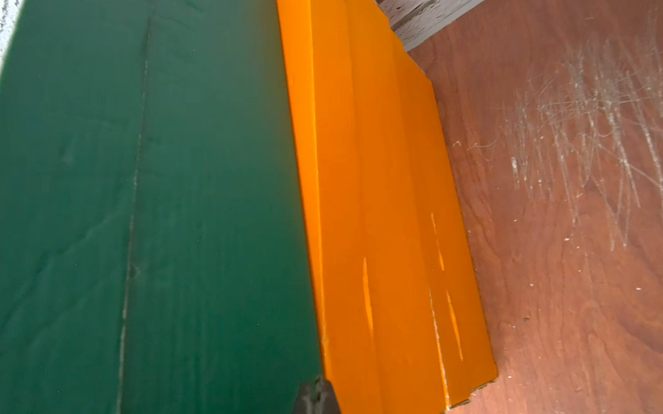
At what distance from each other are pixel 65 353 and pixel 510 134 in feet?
1.234

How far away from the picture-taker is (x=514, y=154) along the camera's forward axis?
324 mm

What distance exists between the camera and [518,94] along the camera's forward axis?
0.337m

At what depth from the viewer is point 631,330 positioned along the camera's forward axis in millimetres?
237

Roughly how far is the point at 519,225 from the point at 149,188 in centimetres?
31.8

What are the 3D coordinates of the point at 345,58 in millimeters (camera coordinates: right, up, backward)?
(8, 87, -201)

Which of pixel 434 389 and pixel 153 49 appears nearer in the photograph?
pixel 153 49

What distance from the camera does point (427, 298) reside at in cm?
22.4

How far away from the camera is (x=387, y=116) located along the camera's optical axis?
0.243 m

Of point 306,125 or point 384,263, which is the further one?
point 384,263

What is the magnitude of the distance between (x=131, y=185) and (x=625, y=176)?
0.349m

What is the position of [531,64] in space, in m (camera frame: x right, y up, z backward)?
(0.207, 0.137, -0.336)

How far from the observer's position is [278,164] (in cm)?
14.8

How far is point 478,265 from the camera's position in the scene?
320 mm

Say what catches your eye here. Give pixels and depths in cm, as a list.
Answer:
- orange shoeboxes [368, 194]: 18.7 cm

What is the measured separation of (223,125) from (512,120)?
12.37 inches

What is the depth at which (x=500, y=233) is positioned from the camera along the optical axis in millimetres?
313

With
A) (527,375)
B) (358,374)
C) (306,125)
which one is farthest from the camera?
(527,375)
